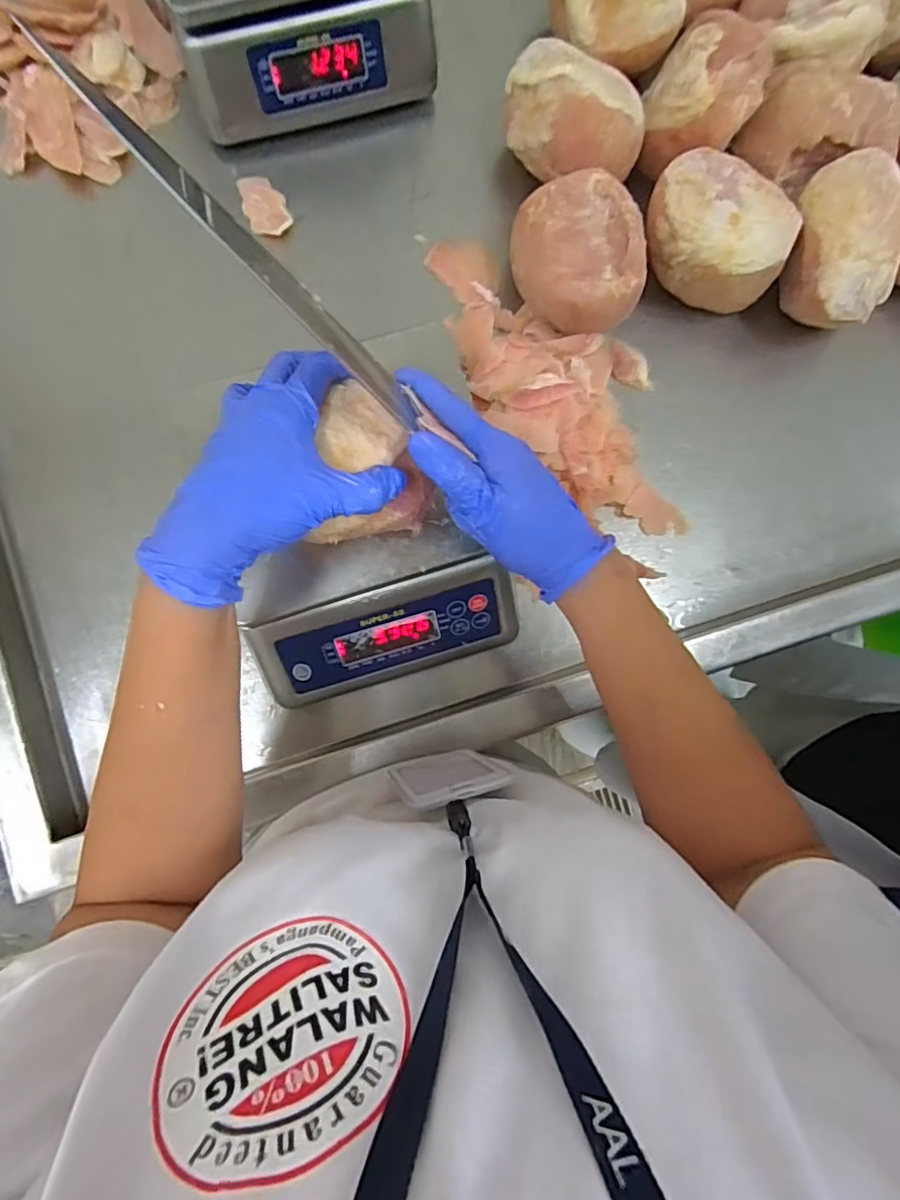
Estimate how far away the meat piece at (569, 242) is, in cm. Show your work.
Opposite edges: (578, 170), (577, 334)
True span ~ 15.5 cm
Apparent span = sqrt((578 - 577)**2 + (334 - 170)**2) = 164 px
Focal length ~ 580 px
Depth = focal length * true span / apparent span = 580 * 15.5 / 164 = 54.8 cm
